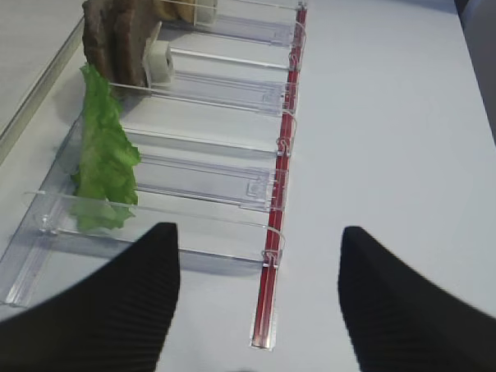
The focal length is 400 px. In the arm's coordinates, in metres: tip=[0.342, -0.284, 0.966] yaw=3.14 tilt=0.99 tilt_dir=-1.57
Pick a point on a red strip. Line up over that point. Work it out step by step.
Red strip: pixel (268, 275)
Spot straight below the gripper: (260, 353)
Error right in the image: about 0.006 m
Error up in the image: about 0.051 m
Image right, in the arm's axes = (cos(yaw), sin(yaw)) = (cos(3.14), sin(3.14)) = (-1.000, 0.002)
Image up, in the arm's axes = (-sin(yaw), cos(yaw)) = (-0.002, -1.000)
Move = error right * image right + error up * image up = 0.006 * (-1.000, 0.002) + 0.051 * (-0.002, -1.000) = (-0.006, -0.051) m
New position = tip + move = (0.342, -0.284) + (-0.006, -0.051) = (0.336, -0.335) m
Distance to move = sqrt((-0.006)^2 + (-0.051)^2) = 0.051 m
Lined up already (within 0.02 m)? 0.051 >= 0.02, so no
